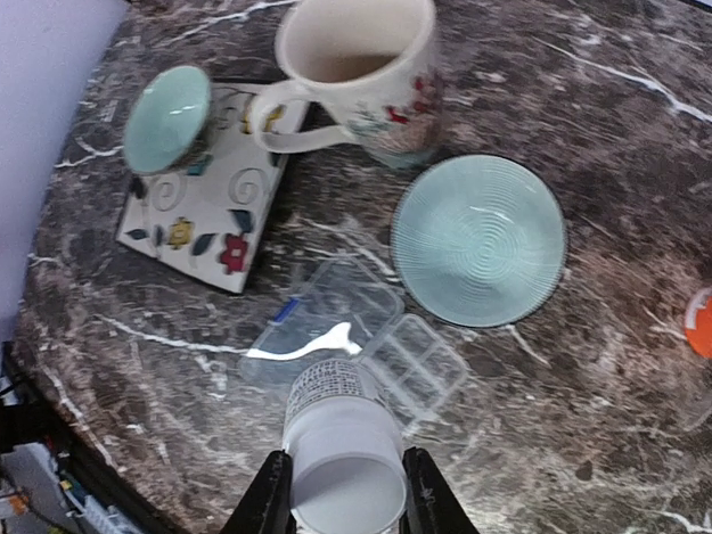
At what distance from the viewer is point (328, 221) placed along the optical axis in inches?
13.02

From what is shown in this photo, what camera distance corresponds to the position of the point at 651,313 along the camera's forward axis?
9.29 inches

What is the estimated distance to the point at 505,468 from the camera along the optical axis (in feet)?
0.839

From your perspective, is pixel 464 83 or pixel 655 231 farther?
pixel 464 83

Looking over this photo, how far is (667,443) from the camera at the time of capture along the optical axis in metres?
0.215

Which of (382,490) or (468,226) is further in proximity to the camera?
(468,226)

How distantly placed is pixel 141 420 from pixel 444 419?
0.330 metres

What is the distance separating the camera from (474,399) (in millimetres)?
272

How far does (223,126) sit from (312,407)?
35.1 centimetres

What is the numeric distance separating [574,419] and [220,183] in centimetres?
37.5

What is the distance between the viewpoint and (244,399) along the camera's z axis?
33.4 cm

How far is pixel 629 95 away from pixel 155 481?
61.5 centimetres

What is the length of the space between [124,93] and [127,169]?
5.56 inches

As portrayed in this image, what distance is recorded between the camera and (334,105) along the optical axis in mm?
213

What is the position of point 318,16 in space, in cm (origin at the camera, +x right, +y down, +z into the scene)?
(-2.3, -16.0, 21.4)

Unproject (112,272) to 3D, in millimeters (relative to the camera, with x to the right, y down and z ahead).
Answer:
(-300, 7, 417)

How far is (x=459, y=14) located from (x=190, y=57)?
1.107ft

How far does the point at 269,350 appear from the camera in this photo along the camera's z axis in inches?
13.10

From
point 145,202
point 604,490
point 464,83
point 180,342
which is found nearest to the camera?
point 604,490

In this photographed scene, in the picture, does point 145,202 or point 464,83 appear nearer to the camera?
point 464,83

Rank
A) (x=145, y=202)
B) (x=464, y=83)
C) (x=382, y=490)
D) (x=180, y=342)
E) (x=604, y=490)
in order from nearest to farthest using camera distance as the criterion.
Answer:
(x=382, y=490)
(x=604, y=490)
(x=464, y=83)
(x=180, y=342)
(x=145, y=202)

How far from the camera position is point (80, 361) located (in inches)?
16.68

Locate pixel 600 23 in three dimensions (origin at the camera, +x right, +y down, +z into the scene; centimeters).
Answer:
(23.4, -23.1, 27.1)
